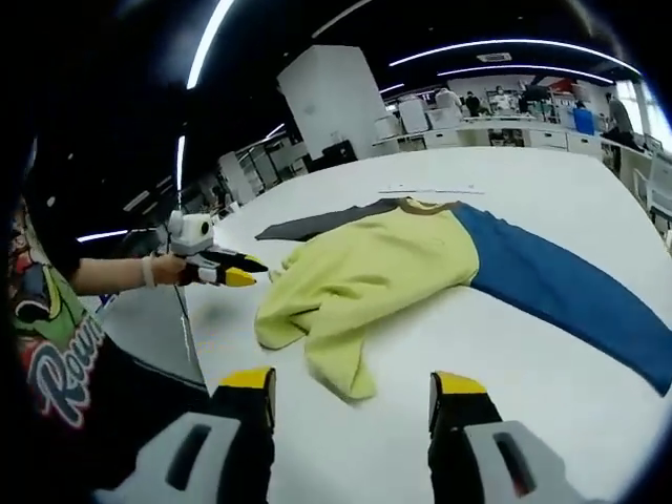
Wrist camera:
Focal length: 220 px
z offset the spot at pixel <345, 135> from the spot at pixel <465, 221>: 219 centimeters.
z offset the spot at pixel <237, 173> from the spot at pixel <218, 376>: 462 centimeters.
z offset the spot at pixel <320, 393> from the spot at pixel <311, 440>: 4 centimeters.
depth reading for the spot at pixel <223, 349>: 26 centimeters.
